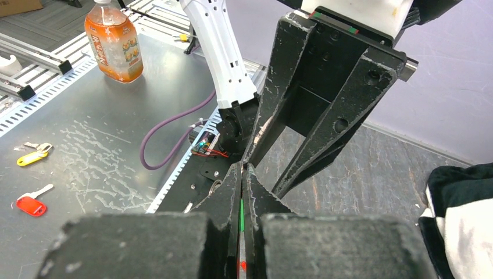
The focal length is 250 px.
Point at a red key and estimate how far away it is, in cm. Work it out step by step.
Location: (29, 204)
Endpoints: (19, 199), (43, 213)
Size in the image = √((43 − 19)² + (213 − 199)²) = 28 px
True size ≈ 4.8 cm
Depth = focal length × true size / size in the image = 250 × 4.8 / 28 = 42.9 cm
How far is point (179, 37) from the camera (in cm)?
77.1
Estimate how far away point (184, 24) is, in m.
0.815
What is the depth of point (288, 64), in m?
0.157
